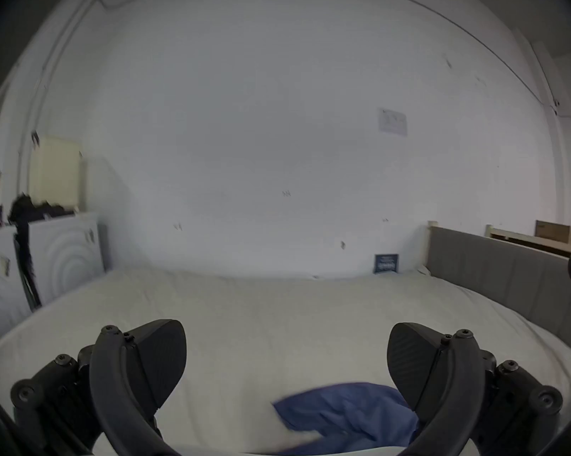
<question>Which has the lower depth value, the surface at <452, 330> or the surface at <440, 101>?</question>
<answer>The surface at <452, 330></answer>
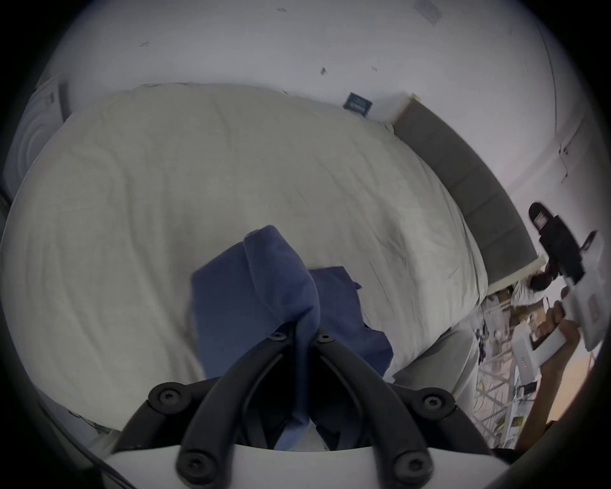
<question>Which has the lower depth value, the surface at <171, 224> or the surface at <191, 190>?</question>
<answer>The surface at <171, 224></answer>
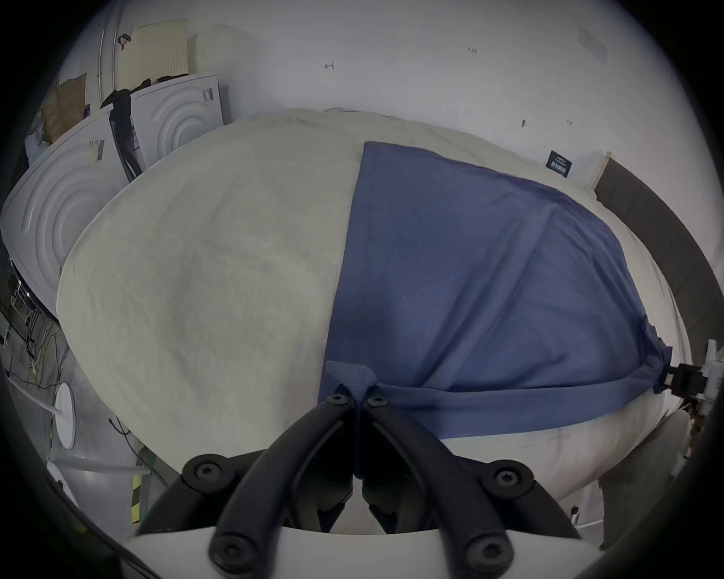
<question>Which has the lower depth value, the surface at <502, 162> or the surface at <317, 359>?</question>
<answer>The surface at <317, 359></answer>
